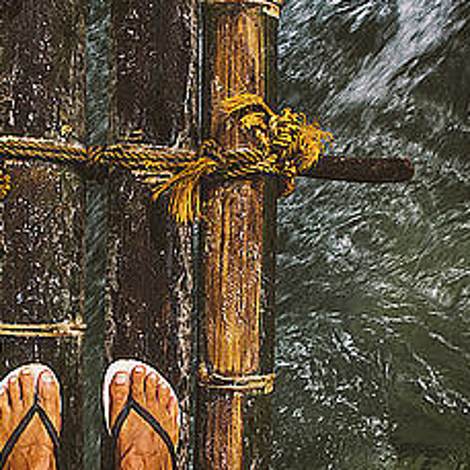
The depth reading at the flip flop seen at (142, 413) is one hundred sixty-three centimetres.
